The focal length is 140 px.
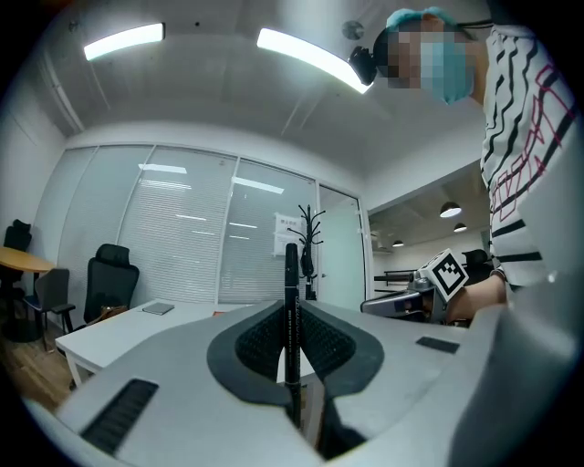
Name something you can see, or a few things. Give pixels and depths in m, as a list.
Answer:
- slim black pen (291, 301): 0.100 m

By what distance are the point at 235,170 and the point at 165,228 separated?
0.981 metres

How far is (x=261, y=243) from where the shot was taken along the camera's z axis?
55.82 inches

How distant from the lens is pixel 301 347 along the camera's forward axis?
0.087 meters

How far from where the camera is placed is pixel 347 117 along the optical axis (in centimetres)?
199.8

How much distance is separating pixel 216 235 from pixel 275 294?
2.724 ft

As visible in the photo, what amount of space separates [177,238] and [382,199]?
283.9 cm

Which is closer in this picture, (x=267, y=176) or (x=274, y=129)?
(x=267, y=176)

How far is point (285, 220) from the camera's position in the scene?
1.583 m

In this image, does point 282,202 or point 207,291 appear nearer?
point 207,291

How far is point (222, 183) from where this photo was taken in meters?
1.377

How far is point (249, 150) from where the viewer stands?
161.8 centimetres

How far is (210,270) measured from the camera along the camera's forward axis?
1.142 meters

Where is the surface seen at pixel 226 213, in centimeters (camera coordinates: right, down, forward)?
(-65.9, -20.0, 132.0)

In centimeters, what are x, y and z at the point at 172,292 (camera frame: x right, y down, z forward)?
(-105.9, 52.7, 95.0)

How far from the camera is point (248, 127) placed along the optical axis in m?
1.706

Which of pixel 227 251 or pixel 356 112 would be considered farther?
pixel 356 112

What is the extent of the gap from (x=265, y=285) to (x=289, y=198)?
1067 mm
